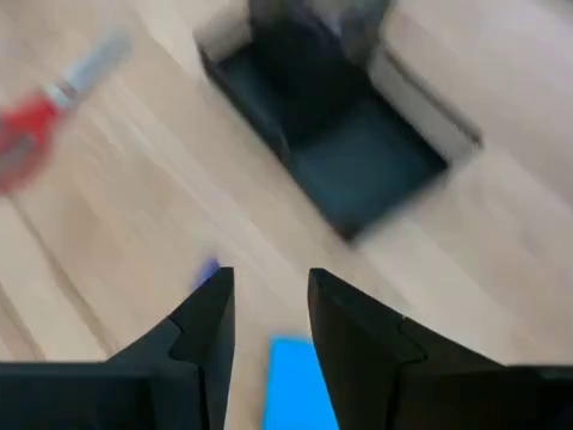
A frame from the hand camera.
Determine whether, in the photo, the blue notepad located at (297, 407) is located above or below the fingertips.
below
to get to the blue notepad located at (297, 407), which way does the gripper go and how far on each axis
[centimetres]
3.4cm to the right, then 15.7cm down, then 10.2cm forward
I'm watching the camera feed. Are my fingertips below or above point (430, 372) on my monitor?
above
